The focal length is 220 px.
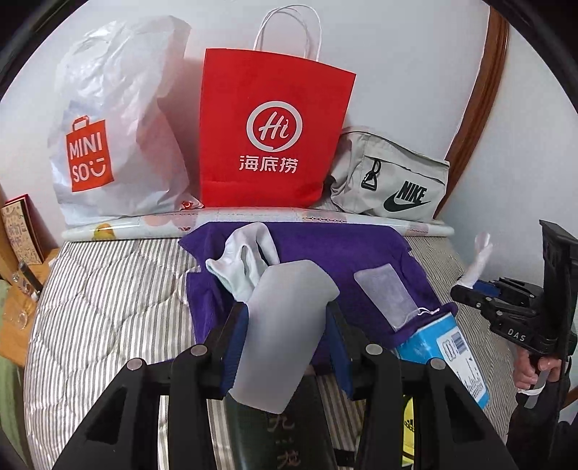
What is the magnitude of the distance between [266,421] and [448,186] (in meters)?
0.794

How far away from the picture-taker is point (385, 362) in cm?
6.5

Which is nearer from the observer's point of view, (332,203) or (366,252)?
(366,252)

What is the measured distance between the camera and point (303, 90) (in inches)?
10.24

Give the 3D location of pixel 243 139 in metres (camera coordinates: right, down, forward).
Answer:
(-0.063, -0.167, 0.301)

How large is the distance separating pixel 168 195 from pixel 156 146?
8.2 centimetres

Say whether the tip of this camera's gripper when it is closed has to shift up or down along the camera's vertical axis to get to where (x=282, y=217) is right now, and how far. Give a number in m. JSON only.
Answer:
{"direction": "up", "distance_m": 0.086}

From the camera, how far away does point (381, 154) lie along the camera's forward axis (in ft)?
1.222

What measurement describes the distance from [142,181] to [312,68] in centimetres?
28.9

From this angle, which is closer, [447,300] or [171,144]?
[171,144]

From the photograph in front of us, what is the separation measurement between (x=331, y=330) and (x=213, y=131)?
30.9 cm

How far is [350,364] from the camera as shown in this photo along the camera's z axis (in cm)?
6.8

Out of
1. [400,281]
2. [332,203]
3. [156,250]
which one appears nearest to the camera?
[156,250]

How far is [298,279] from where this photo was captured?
4.60 inches

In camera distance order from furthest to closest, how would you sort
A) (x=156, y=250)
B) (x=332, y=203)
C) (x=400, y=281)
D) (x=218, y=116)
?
1. (x=332, y=203)
2. (x=400, y=281)
3. (x=156, y=250)
4. (x=218, y=116)

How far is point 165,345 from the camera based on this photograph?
20.6 cm

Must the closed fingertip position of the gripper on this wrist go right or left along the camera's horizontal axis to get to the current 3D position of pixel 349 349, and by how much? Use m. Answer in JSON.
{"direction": "right", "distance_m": 0.024}

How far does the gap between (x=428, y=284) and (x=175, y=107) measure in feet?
1.633

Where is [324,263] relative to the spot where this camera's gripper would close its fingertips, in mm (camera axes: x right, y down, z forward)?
(59, -15, 204)

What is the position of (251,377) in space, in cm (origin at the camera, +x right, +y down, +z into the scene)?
(-1.7, 6.3, 9.7)

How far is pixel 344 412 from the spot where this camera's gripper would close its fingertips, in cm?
16.9

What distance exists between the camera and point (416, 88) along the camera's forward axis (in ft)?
1.188

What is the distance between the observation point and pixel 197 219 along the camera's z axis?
0.994 feet

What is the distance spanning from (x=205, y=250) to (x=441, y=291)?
0.426 m

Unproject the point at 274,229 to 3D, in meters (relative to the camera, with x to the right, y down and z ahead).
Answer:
(-0.016, -0.032, 0.327)

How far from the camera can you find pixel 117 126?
0.589 ft
